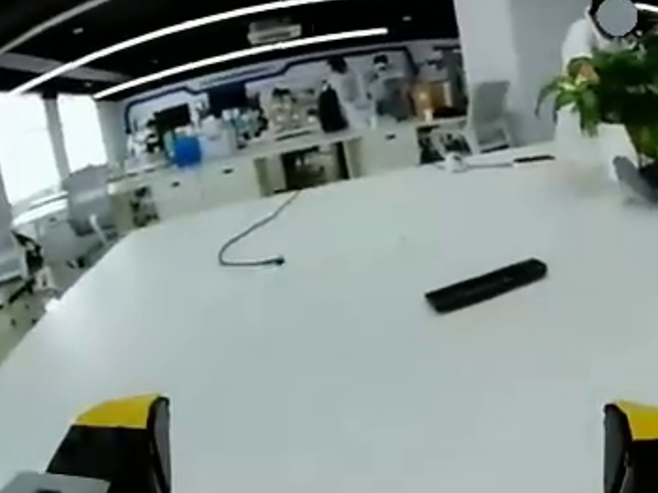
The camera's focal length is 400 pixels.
Which would the camera see as farther away: the white table located at [335, 381] or the black remote control located at [485, 285]? -> The black remote control.
Say the depth of the spot at pixel [158, 177]. -> 283.2 cm.
What's the 3D distance the black remote control located at [485, 285] to the white table located at [335, 381]? -> 19.9 cm.
Depth-wise, which is further back, the spot at pixel [461, 349] or the spot at pixel [273, 352]? -> The spot at pixel [273, 352].
I'd like to know which is nearer the camera: the spot at pixel [487, 219] or the spot at pixel [181, 307]. -> The spot at pixel [181, 307].
Tell me the distance from the camera to the spot at pixel [356, 352]. -> 37.9 cm.
How far is it from the spot at pixel [273, 352] over to the spot at pixel [461, 349]? -> 19.2 cm.
Tell me the distance from the viewpoint to the spot at pixel [391, 324]. -> 41.2 cm.
